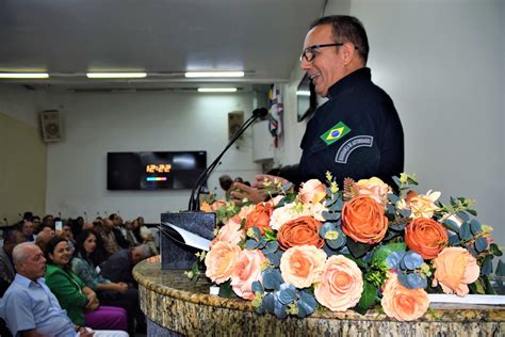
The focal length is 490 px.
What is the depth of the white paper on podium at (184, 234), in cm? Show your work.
Opposite edges: (161, 223), (210, 245)
Real size parallel to the image plane ≈ 11.5 cm
Apparent size = sqrt((210 - 161)^2 + (245 - 223)^2) = 54 px
Depth = focal length * real size / apparent size = 490 * 11.5 / 54 = 104.4 cm
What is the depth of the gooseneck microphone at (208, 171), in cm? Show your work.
Opposite edges: (262, 106), (188, 209)
Real size parallel to the image plane ≈ 34.8 cm
Apparent size = sqrt((262 - 188)^2 + (209 - 106)^2) = 127 px
Depth = focal length * real size / apparent size = 490 * 34.8 / 127 = 134.3 cm
